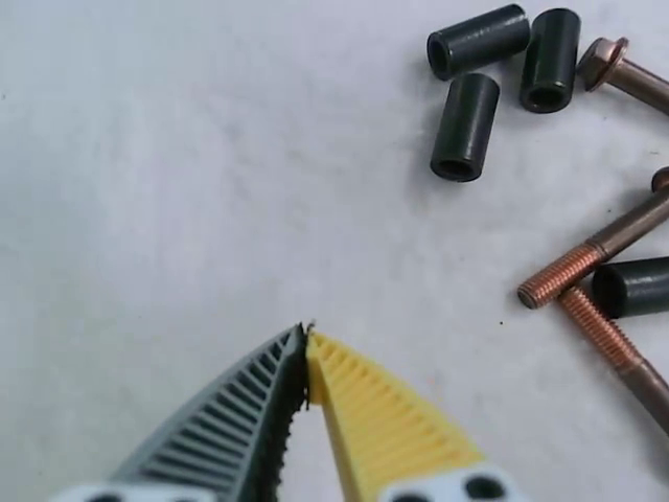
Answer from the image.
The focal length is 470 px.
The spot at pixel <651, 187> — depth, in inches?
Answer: 6.9 inches
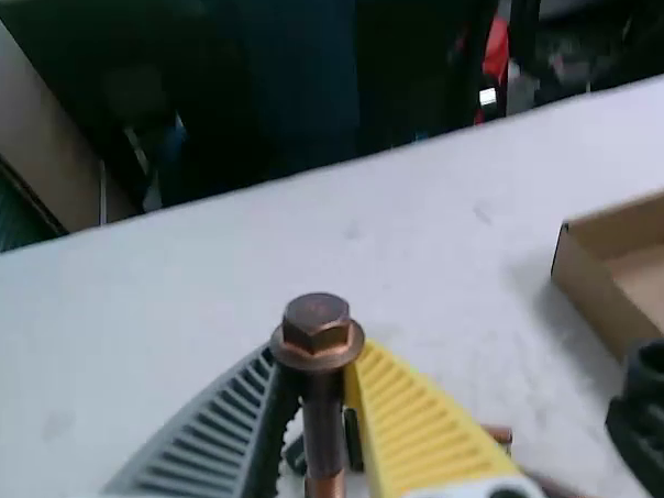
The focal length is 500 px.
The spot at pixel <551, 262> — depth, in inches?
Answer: 16.7 inches
